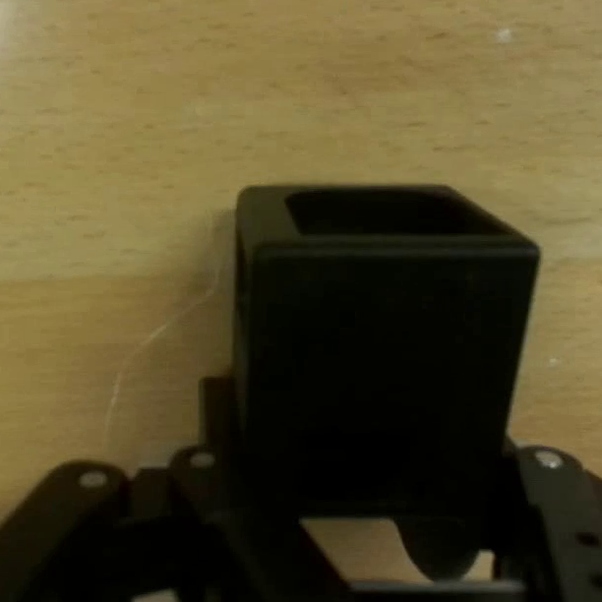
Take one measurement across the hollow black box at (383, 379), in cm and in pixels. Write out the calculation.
Real span: about 6.2 cm
Edges: (381, 509), (388, 187)
Apparent span = sqrt((388 - 381)^2 + (509 - 187)^2) = 322 px
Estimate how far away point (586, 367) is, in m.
0.165
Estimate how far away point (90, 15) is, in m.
0.143
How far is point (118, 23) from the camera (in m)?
0.144
